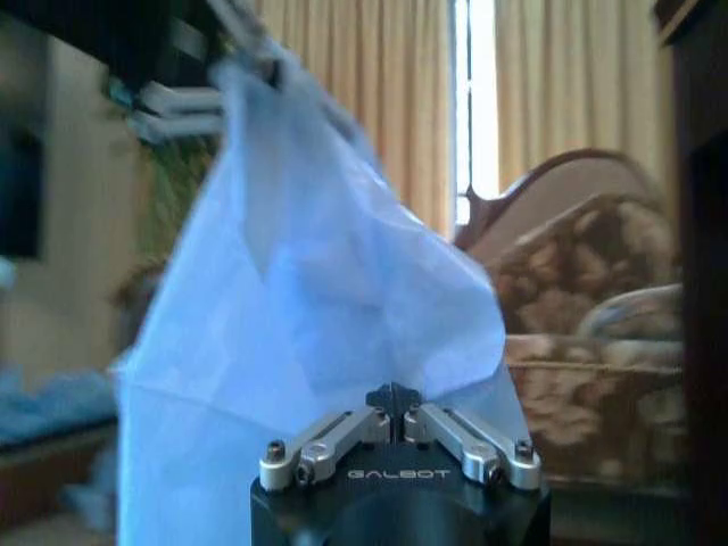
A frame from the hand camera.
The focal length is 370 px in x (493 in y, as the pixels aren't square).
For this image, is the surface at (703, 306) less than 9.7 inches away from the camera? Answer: No.
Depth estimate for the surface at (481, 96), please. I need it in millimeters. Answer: 2358 millimeters.
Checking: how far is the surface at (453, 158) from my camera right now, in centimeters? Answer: 231.7 centimeters.
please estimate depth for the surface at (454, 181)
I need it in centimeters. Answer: 231.6 centimeters.
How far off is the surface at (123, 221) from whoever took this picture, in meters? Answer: 2.442 meters.
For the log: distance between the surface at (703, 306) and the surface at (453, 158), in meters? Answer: 1.989 meters.
